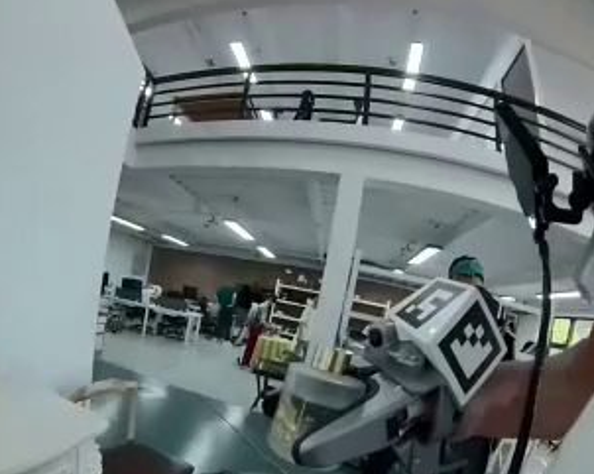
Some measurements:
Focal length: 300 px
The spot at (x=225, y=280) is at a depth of 604.7 cm.
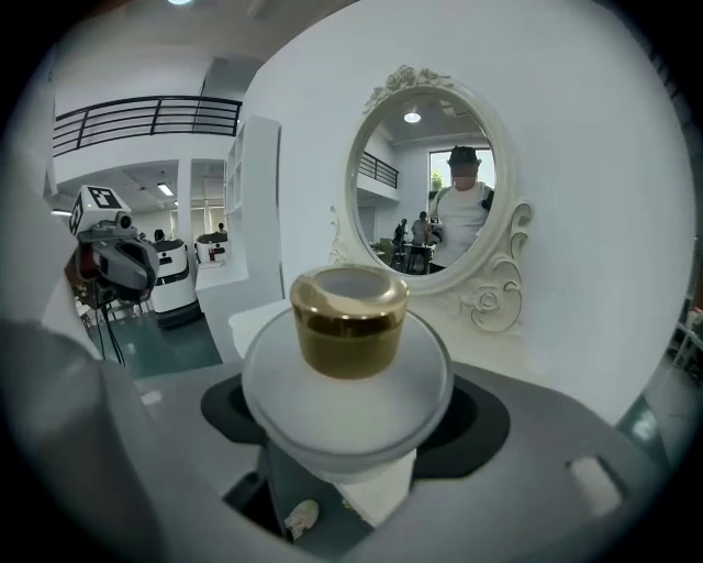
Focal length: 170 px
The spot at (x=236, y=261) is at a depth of 154.7 cm.
